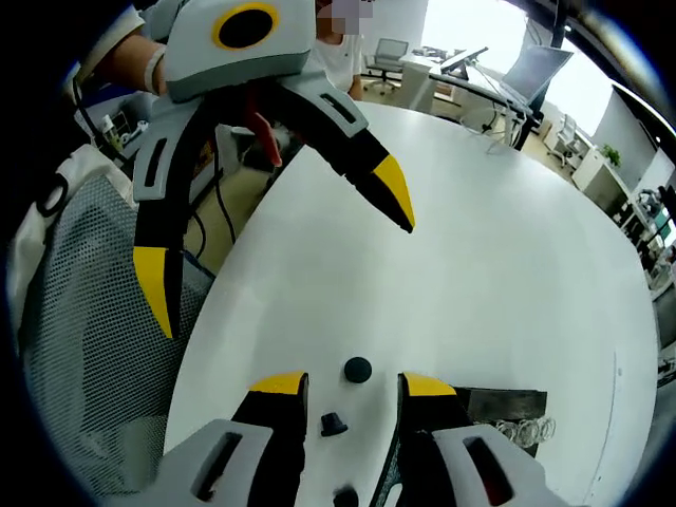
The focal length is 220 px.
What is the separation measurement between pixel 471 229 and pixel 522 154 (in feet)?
1.26

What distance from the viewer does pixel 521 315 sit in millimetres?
175

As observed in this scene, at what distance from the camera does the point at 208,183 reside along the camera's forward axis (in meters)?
1.21

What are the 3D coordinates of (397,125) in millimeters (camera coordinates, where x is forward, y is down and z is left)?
(343, -262, -90)

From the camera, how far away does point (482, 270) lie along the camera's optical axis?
7.81 inches

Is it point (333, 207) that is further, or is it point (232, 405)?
point (333, 207)

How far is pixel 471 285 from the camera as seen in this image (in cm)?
19.0

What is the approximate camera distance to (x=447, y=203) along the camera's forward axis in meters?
0.24

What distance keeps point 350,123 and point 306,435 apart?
0.689 ft

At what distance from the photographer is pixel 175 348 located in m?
0.16

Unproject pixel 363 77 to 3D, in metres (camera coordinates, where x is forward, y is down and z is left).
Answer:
(2.573, -3.000, -0.241)

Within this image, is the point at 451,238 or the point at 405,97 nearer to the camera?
the point at 451,238

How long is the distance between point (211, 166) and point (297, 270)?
58.87 inches

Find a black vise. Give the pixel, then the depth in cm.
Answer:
[507,407], 9.8 cm

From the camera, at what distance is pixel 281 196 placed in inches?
9.20

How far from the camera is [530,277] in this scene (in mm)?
198

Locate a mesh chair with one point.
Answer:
(74, 317)

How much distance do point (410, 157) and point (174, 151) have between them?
293mm
